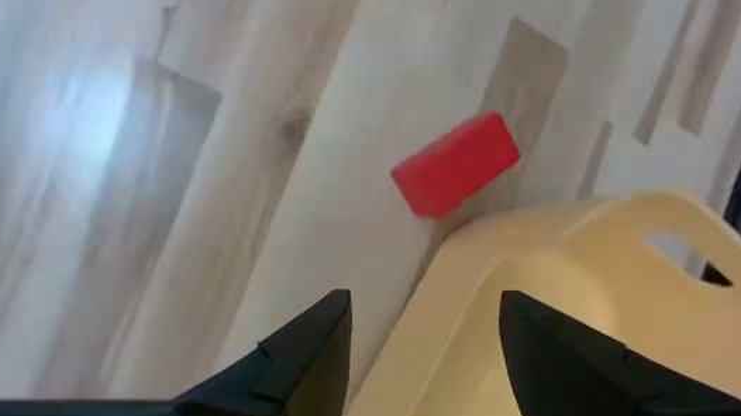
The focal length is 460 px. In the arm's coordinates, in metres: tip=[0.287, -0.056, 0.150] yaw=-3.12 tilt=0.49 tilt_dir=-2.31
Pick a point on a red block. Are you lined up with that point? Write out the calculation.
Red block: pixel (465, 158)
Where the gripper would land: (313, 269)
Error right in the image ≈ 0.072 m
Error up in the image ≈ 0.057 m
Image right, in the arm's axes = (cos(yaw), sin(yaw)) = (cos(-3.12), sin(-3.12)) = (-1.000, -0.022)
Image up, in the arm's axes = (-sin(yaw), cos(yaw)) = (0.022, -1.000)
Move = error right * image right + error up * image up = 0.072 * (-1.000, -0.022) + 0.057 * (0.022, -1.000) = (-0.071, -0.059) m
New position = tip + move = (0.287, -0.056) + (-0.071, -0.059) = (0.216, -0.115) m
Length of the move = sqrt((-0.071)^2 + (-0.059)^2) = 0.092 m
Lined up (within 0.02 m)? 0.092 >= 0.02, so no
